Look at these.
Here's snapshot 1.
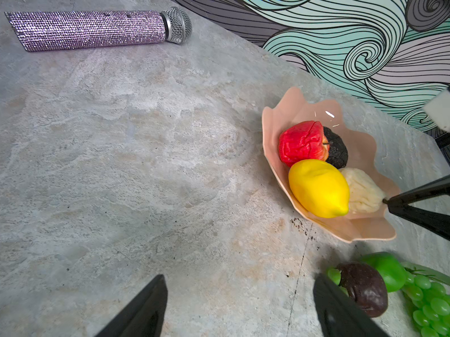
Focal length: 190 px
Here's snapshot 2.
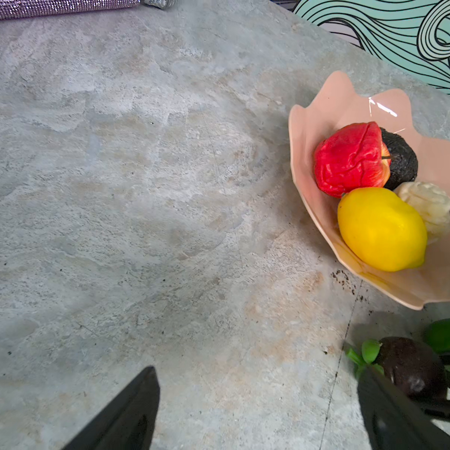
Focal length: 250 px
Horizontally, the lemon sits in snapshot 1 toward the right.
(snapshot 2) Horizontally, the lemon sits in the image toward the right.
